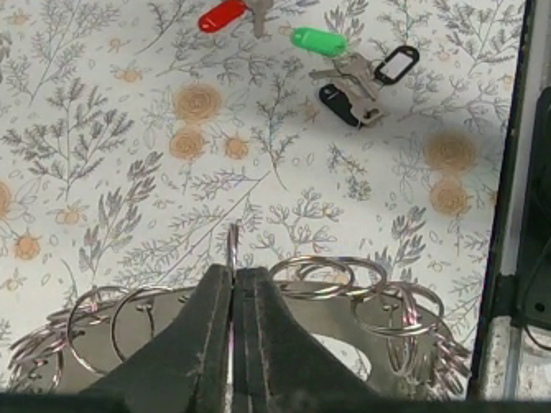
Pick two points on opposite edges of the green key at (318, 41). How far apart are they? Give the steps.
Real size ≈ 4.6 cm
Edges: (294, 34), (344, 49)
Size in pixels = sqrt((344 - 294)^2 + (49 - 34)^2) = 52 px
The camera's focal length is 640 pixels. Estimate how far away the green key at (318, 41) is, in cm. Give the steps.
Depth = focal length * real size / size in pixels = 640 * 4.6 / 52 = 56.6 cm
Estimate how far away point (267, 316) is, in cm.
10.7
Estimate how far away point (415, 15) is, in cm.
55.9
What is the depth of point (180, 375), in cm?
8.3
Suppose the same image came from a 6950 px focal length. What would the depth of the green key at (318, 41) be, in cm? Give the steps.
Depth = focal length * real size / size in pixels = 6950 * 4.6 / 52 = 614.8 cm
